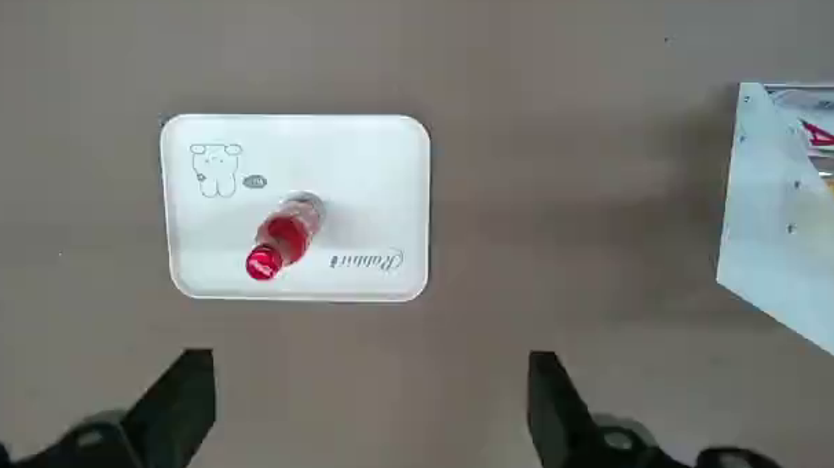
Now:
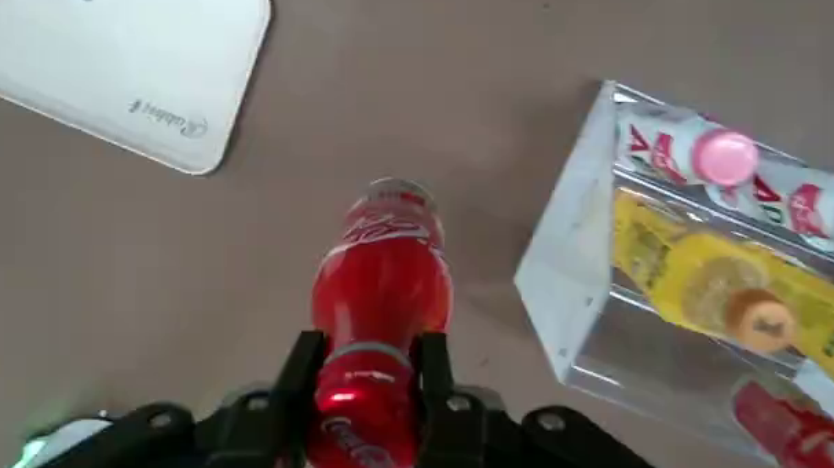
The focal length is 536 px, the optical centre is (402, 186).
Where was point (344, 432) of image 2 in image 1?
moved
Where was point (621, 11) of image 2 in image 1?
[734, 18]
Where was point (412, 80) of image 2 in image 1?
[570, 147]
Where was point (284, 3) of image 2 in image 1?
[435, 125]
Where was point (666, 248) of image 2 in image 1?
out of view
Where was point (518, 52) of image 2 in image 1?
[655, 88]
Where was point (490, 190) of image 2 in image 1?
[671, 213]
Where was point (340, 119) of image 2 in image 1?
[518, 203]
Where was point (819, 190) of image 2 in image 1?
out of view
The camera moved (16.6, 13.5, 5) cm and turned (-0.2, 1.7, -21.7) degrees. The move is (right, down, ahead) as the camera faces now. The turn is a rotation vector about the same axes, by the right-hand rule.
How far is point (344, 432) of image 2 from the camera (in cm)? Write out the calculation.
Same point in image 1: it moved, so can't triangulate
Depth ≈ 11.9 cm
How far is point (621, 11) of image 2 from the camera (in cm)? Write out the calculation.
Same point in image 1: (734, 18)
Lens distortion: small
Without the rotation = (734, 18) rotated by (0.2, -1.7, 21.7) degrees = (751, 149)
Shift in y = 149 - 11 = 138 px
Pixels from centre = 149 - 186 = -37 px
Depth = (focal length × move down - pixels from centre × move ahead) / shift = (536 × 13.5 - (-37) × 5) / 138 = (7236 - (-185)) / 138 = 7421 / 138 = 53.8 cm
